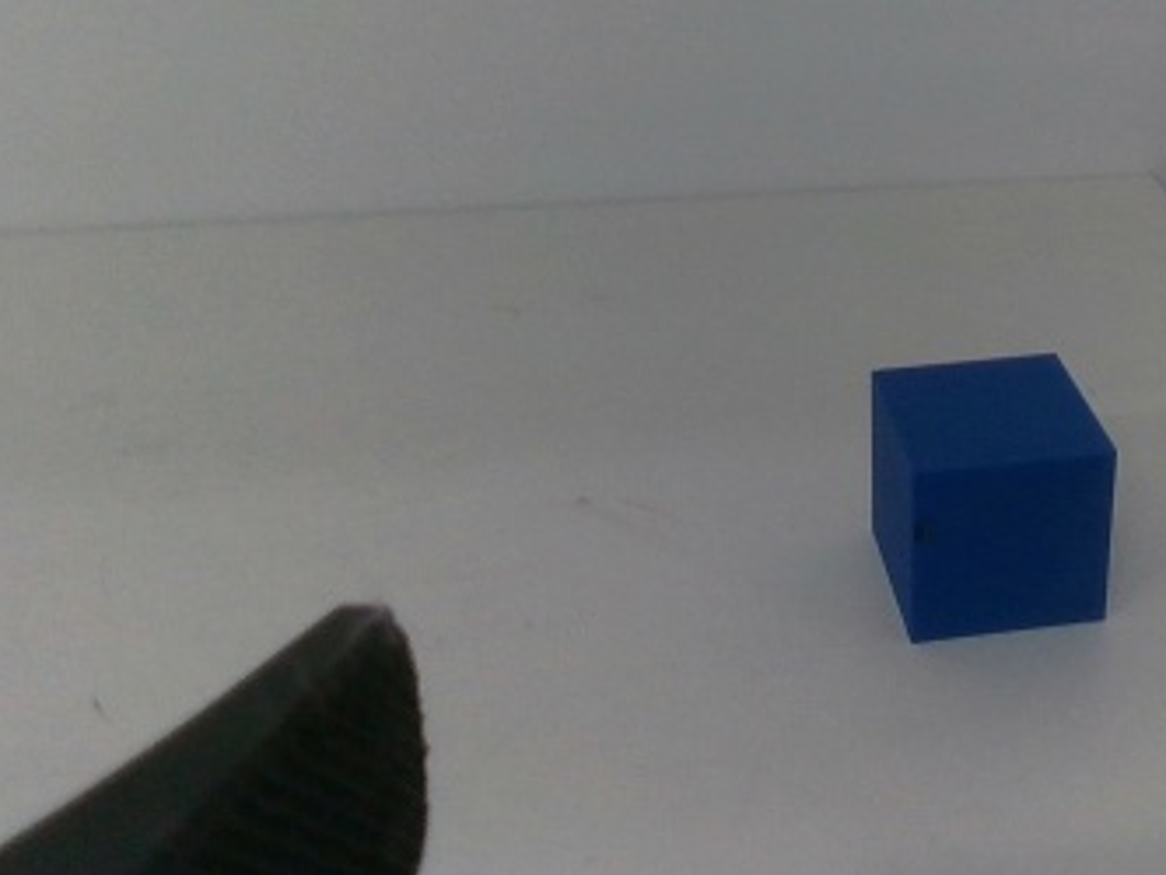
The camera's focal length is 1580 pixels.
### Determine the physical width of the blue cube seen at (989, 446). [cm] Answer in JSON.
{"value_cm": 6}

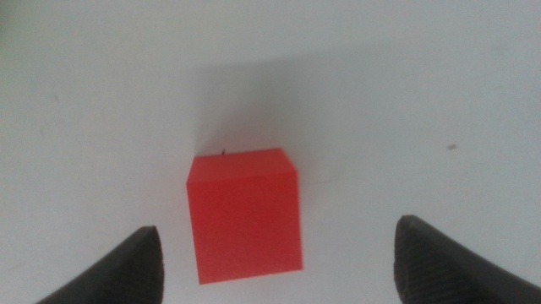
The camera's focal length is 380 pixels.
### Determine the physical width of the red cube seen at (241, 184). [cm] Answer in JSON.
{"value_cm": 5}

